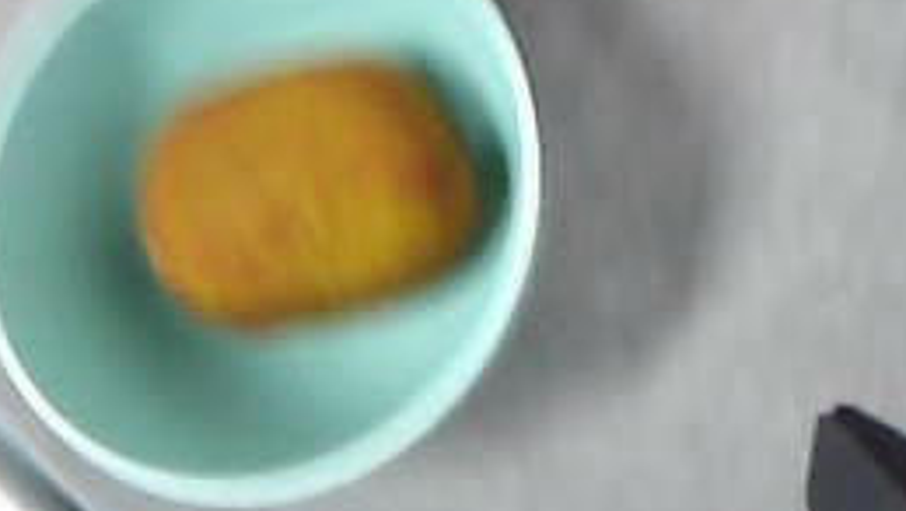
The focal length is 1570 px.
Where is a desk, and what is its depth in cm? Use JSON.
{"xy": [904, 124], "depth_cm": 30.9}
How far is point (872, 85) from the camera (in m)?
0.31
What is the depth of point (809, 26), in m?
0.32
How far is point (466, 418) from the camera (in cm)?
32.9
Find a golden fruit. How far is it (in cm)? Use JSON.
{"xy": [309, 187], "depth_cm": 30.6}
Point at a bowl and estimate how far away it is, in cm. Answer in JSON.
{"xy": [82, 334], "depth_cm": 32.8}
